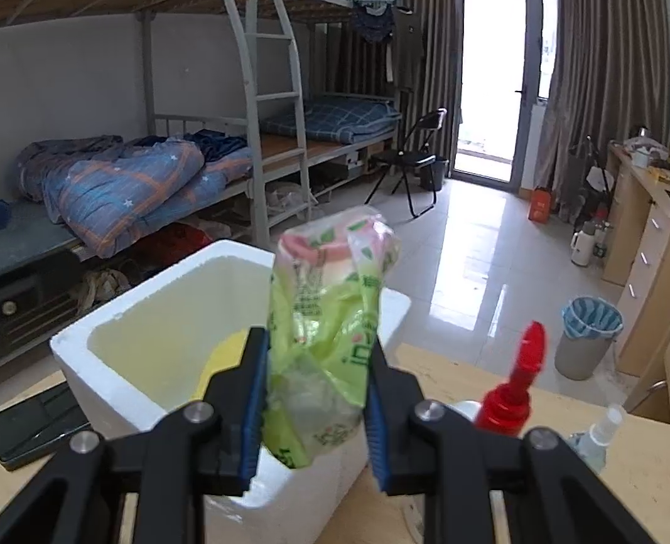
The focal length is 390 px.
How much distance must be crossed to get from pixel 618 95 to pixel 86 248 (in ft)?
11.946

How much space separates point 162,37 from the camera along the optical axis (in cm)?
203.0

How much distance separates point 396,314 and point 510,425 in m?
0.103

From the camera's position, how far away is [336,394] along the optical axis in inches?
3.51

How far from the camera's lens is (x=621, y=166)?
1965 mm

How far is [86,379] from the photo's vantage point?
170 mm

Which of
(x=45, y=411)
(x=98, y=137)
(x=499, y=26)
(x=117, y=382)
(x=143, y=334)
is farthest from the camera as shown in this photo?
(x=499, y=26)

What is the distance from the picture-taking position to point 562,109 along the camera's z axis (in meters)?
2.554

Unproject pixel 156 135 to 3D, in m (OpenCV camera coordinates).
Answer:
(-1.097, -0.826, 2.080)

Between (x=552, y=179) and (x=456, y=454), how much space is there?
11.249 feet

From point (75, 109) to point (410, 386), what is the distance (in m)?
2.399

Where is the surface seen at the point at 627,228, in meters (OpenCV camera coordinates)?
(1.706, -0.210, 1.752)

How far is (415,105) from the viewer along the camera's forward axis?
3226 mm

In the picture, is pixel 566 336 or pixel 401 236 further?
pixel 401 236

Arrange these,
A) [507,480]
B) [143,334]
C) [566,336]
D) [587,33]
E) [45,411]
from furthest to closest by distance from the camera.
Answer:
[587,33] → [566,336] → [45,411] → [143,334] → [507,480]

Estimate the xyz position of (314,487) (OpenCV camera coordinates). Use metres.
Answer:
(-0.009, 0.114, 0.180)

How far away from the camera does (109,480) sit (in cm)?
6.3

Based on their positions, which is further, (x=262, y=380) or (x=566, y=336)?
(x=566, y=336)

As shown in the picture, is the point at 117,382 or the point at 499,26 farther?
the point at 499,26

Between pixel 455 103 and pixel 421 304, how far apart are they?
7.383ft

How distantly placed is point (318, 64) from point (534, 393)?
12.600ft

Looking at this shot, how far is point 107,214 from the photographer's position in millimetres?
1107

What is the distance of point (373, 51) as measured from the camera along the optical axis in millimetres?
3194
